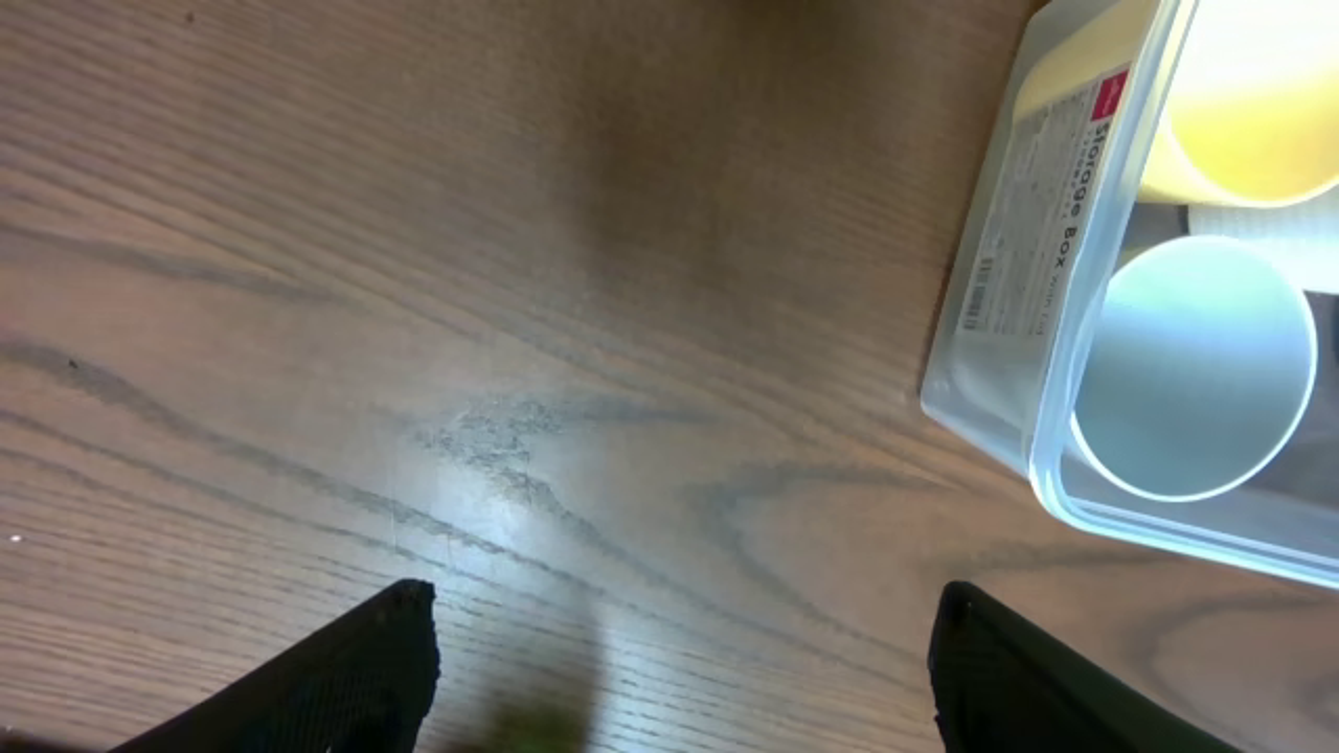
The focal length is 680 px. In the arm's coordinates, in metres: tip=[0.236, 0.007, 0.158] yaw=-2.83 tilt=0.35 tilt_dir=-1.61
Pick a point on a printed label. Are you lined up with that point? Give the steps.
Printed label: at (1038, 212)
Going straight down, the gripper lands at: (617, 408)
Offset right in the picture ≈ 0.125 m
Offset up in the picture ≈ 0.070 m
Picture right, in the arm's axes = (cos(yaw), sin(yaw)) = (cos(-2.83), sin(-2.83)) = (-0.952, -0.307)
Picture up, in the arm's axes = (-sin(yaw), cos(yaw)) = (0.307, -0.952)
Move = offset right × picture right + offset up × picture up = 0.125 × (-0.952, -0.307) + 0.070 × (0.307, -0.952) = (-0.098, -0.105) m
Target = tip + move = (0.236, 0.007) + (-0.098, -0.105) = (0.138, -0.098) m
Distance to move = √((-0.098)² + (-0.105)²) = 0.144 m
Lined up (within 0.02 m)? 0.144 ≥ 0.02, so no
